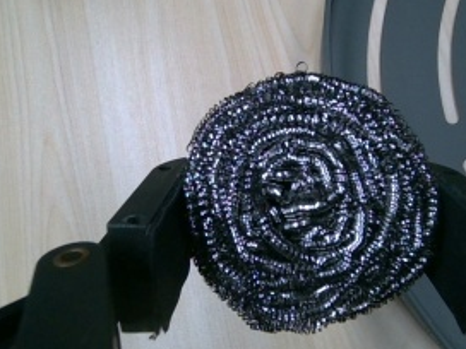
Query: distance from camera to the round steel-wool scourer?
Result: 76mm
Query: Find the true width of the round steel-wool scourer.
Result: 52mm
